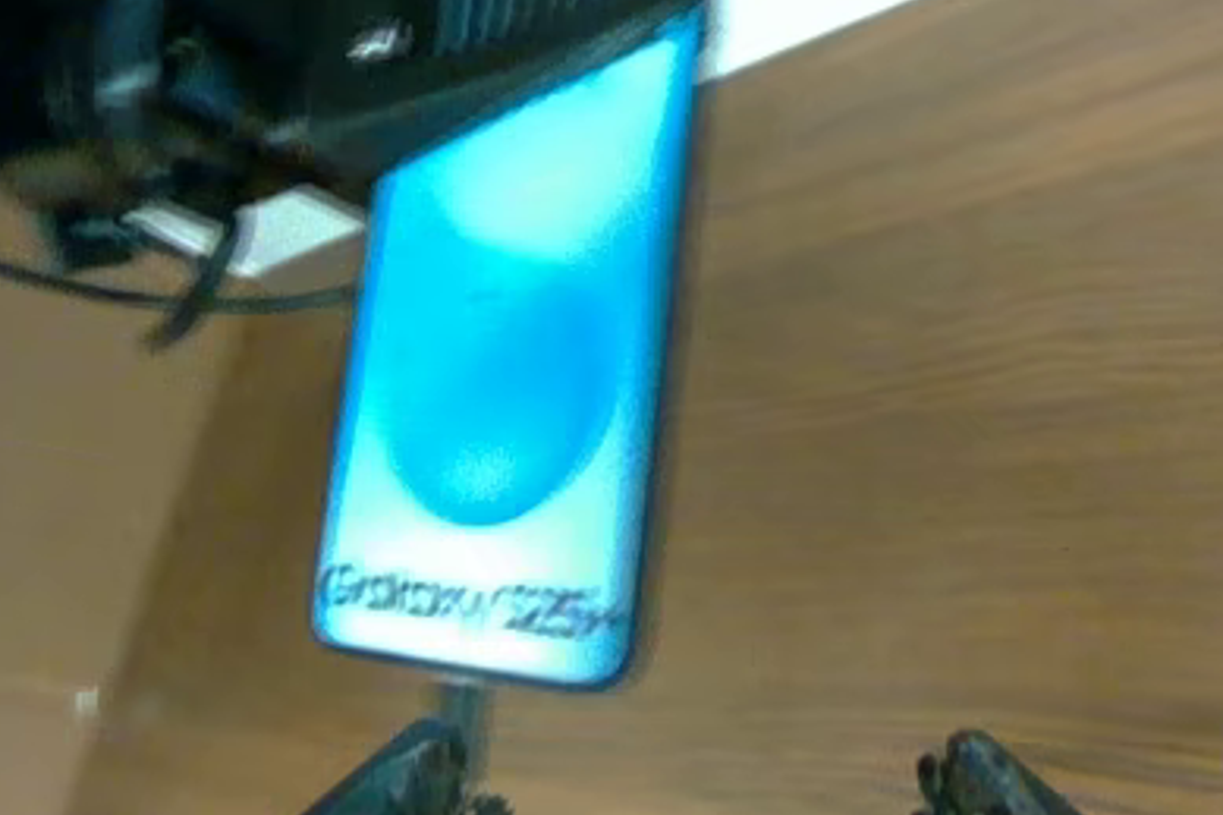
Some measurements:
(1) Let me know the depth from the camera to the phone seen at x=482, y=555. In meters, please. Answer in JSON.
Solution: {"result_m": 0.191}
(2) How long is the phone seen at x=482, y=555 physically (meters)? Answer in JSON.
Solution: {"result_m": 0.113}
